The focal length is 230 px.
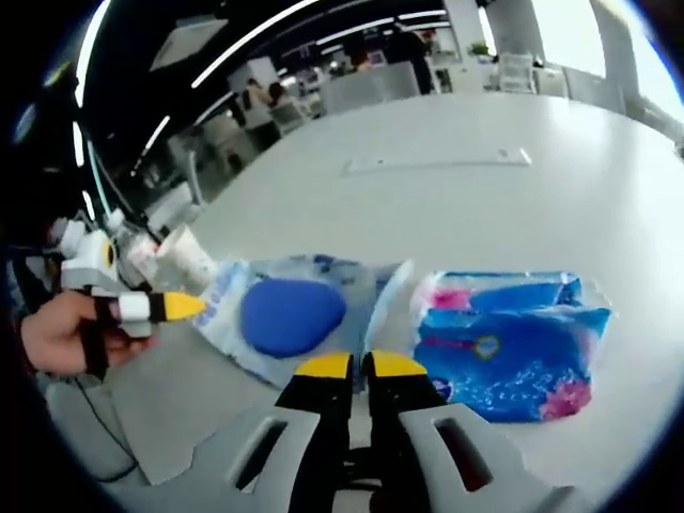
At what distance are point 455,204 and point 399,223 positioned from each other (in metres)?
0.066

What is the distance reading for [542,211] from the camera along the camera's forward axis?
0.171m

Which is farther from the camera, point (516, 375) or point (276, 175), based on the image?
point (276, 175)

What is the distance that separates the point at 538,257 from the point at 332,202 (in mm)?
252

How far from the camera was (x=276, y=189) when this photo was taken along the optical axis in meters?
0.414

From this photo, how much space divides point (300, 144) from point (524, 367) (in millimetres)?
694

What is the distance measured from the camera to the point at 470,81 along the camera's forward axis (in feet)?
6.262

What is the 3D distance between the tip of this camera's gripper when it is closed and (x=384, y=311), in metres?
0.028

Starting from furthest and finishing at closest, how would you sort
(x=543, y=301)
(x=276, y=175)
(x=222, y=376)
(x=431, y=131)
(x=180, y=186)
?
(x=180, y=186) → (x=276, y=175) → (x=431, y=131) → (x=222, y=376) → (x=543, y=301)

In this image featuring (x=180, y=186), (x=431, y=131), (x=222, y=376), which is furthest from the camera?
(x=180, y=186)

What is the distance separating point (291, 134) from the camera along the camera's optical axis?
81.9 centimetres

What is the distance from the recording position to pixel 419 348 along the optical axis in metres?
0.125

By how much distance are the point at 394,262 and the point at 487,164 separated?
20.3cm

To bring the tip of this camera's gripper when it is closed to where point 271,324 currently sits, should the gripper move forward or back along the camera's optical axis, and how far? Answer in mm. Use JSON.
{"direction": "forward", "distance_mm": 51}

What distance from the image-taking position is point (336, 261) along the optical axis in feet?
0.684

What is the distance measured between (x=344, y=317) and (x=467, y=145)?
1.048 feet

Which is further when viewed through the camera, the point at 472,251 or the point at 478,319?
the point at 472,251

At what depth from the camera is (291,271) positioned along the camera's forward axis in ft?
0.733

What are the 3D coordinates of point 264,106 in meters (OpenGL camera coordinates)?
(-1.178, 1.944, -2.439)

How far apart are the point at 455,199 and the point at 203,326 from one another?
1.007 ft

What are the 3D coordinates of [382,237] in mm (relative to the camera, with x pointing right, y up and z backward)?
(30, 13, -224)

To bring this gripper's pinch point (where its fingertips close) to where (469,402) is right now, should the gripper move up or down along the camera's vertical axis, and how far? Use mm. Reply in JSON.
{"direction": "down", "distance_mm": 32}

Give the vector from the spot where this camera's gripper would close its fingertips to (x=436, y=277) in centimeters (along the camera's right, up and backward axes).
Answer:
(5.4, 3.5, -3.9)

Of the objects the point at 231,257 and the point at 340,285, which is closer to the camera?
the point at 340,285

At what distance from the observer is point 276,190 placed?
1.348 ft

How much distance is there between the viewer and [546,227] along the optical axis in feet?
0.519

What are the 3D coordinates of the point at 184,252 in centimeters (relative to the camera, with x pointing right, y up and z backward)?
(-21.7, -0.2, -23.6)
